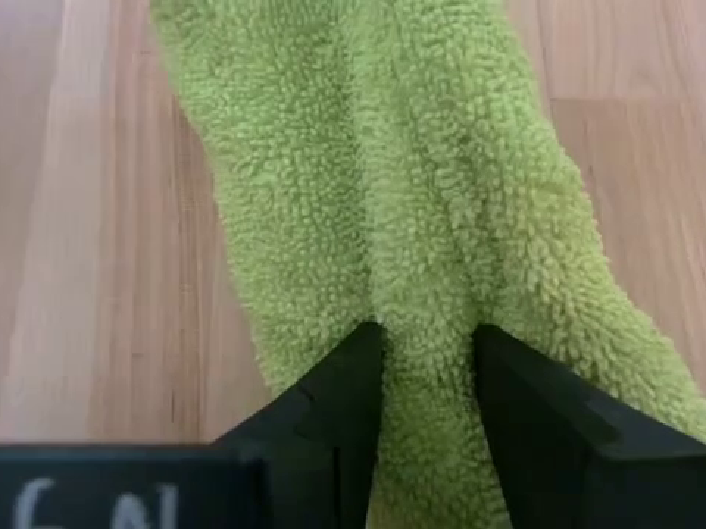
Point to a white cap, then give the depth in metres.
I don't see a white cap.
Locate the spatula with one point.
I can't find the spatula in this picture.
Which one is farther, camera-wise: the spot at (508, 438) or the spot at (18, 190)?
The spot at (18, 190) is the more distant one.
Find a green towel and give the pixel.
(427, 300)
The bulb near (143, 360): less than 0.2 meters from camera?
I don't see any bulb in this image.
